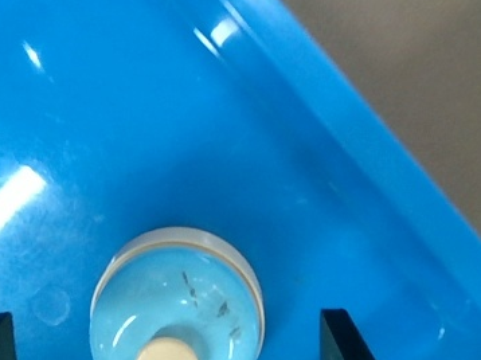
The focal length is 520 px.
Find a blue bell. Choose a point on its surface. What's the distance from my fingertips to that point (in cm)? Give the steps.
Where the fingertips would meet: at (166, 320), depth ≈ 16.4 cm
Blue bell: at (175, 329), depth ≈ 16.9 cm
Forward = object depth - fingertip depth = 16.9 - 16.4 = 0.5 cm
Right of the fingertips ≈ 0.3 cm
Down from the fingertips ≈ 0.5 cm
Total distance = √(forward² + right² + down²) = √(0.5² + 0.3² + 0.5²) = 0.8 cm
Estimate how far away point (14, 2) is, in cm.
19.2
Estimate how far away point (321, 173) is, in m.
0.19
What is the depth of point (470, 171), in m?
0.19
